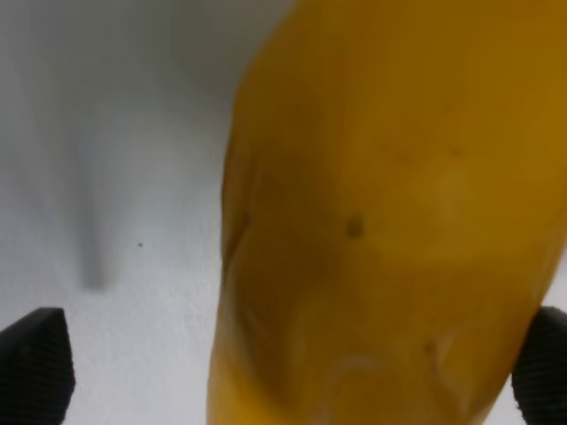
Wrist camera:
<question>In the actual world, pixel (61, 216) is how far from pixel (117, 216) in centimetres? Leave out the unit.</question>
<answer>1.2</answer>
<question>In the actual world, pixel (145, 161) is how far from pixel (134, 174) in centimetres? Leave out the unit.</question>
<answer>0.4</answer>
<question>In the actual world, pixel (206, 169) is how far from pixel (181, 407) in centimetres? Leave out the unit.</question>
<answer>6.7</answer>
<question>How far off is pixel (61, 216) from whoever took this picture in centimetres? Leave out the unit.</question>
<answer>12.0</answer>
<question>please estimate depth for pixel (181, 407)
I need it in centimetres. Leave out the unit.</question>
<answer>14.2</answer>
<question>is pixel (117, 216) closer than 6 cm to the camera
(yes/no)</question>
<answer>No</answer>
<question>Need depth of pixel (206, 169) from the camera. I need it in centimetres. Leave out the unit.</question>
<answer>11.5</answer>
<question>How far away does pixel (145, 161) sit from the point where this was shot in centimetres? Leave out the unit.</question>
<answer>11.4</answer>
